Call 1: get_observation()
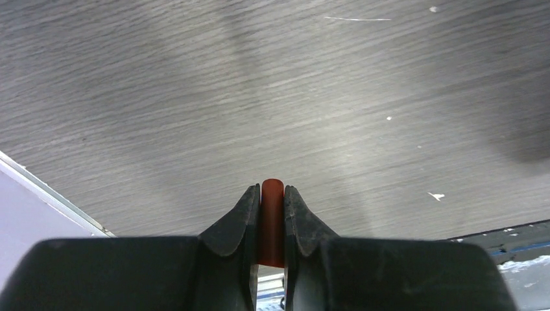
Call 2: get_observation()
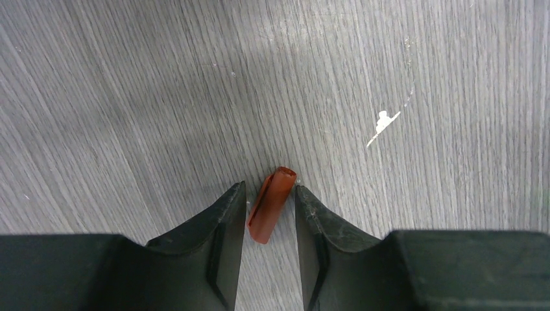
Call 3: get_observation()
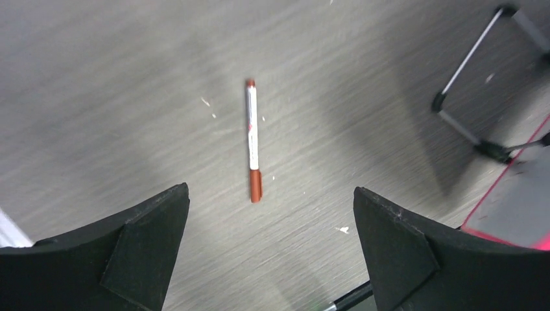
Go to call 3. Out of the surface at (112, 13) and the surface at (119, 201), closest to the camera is the surface at (112, 13).
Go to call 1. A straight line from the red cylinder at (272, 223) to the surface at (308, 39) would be 0.10 m long.
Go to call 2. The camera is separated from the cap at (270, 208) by 0.15 m.
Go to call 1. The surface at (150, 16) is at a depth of 0.14 m.
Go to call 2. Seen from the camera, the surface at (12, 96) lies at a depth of 0.13 m.
